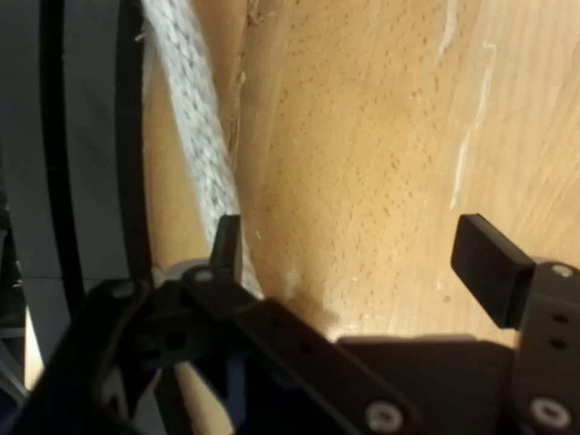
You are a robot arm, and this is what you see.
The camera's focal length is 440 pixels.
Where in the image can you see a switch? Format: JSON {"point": null}
Point (326, 298) or point (98, 236), farther from camera? Format: JSON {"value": "point (326, 298)"}
